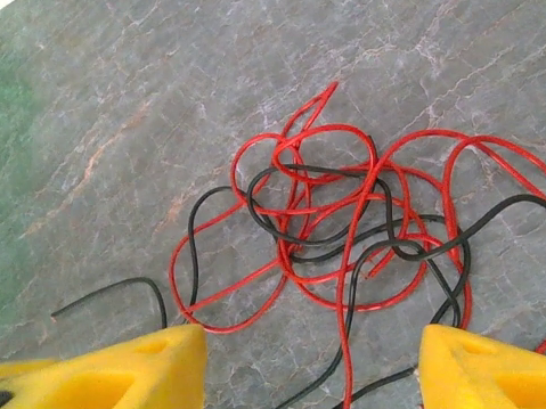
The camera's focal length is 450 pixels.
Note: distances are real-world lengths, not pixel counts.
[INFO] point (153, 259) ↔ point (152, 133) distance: 4.1 in
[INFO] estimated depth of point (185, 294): 12.5 in
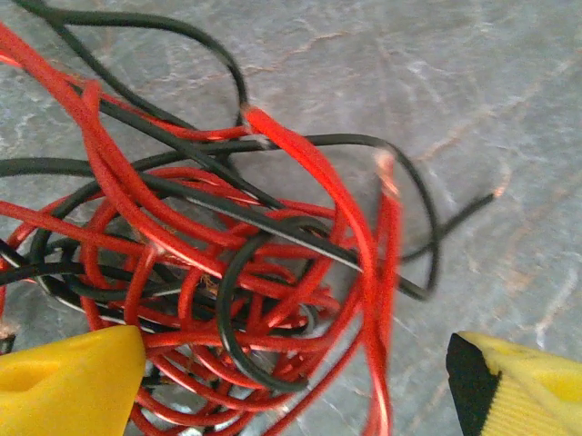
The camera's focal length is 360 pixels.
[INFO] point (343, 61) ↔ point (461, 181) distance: 2.7 in
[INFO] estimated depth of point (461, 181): 5.8 in
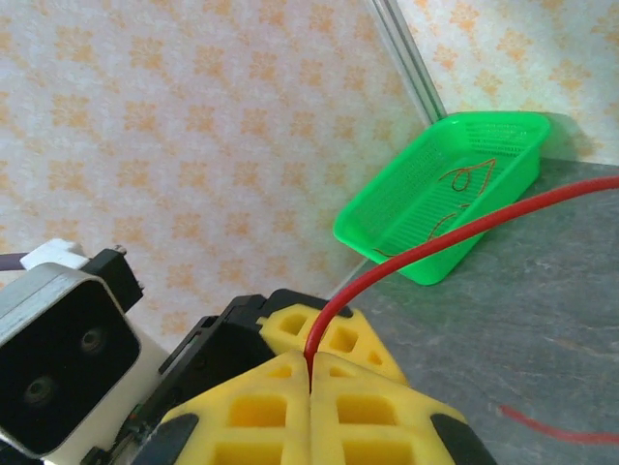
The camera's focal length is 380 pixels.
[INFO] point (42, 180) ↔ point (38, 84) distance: 5.3 in
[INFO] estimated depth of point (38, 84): 20.7 in
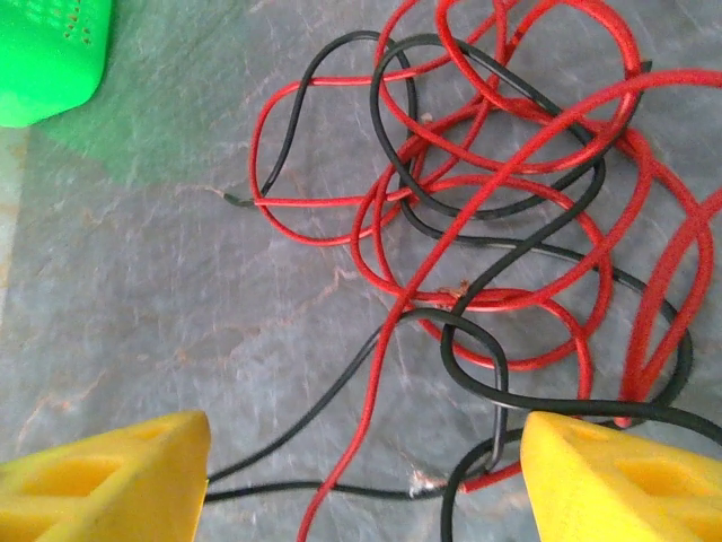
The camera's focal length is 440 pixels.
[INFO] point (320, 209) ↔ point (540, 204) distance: 3.8 in
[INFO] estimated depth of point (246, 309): 8.8 in
